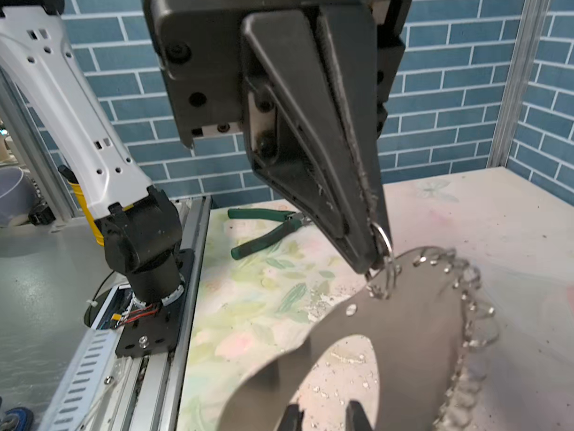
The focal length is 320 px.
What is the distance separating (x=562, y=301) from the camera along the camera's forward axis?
39.0 cm

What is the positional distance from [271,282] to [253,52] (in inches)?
16.17

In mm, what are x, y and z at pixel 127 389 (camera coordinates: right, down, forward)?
(-179, 186, 368)

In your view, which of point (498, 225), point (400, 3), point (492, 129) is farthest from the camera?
point (492, 129)

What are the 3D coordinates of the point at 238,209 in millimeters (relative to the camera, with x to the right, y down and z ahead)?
(-97, -8, 669)

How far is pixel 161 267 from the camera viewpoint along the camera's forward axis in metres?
0.438

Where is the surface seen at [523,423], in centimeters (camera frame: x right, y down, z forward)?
(23.0, 18.8, 27.7)

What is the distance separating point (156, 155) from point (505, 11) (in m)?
0.778

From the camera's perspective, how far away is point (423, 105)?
2.316ft

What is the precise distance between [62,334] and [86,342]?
0.045m

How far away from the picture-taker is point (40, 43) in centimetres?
34.4

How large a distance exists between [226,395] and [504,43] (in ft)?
2.693

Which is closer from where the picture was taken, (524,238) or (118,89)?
(524,238)

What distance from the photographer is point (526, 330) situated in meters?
0.360

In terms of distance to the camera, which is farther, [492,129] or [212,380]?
[492,129]

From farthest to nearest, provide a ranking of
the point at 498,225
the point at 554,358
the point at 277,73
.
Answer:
the point at 498,225 → the point at 554,358 → the point at 277,73

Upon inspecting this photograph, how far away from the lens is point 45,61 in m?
0.346

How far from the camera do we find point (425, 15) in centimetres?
62.7

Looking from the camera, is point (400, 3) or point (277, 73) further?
point (400, 3)

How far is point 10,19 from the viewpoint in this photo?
1.085 ft

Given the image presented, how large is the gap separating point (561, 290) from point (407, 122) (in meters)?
0.443

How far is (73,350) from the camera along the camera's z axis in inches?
16.74

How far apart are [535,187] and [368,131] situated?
2.467ft
